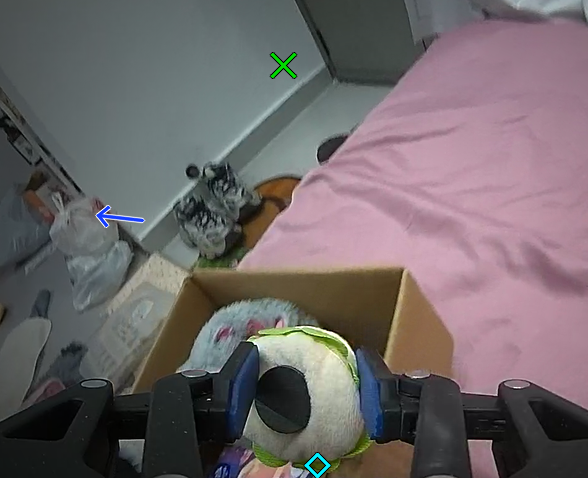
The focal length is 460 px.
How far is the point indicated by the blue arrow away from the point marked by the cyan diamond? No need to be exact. 1270 mm
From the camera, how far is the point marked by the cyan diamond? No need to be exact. 129 mm
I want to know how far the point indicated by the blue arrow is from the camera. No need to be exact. 1253 mm
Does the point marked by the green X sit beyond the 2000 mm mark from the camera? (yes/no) no
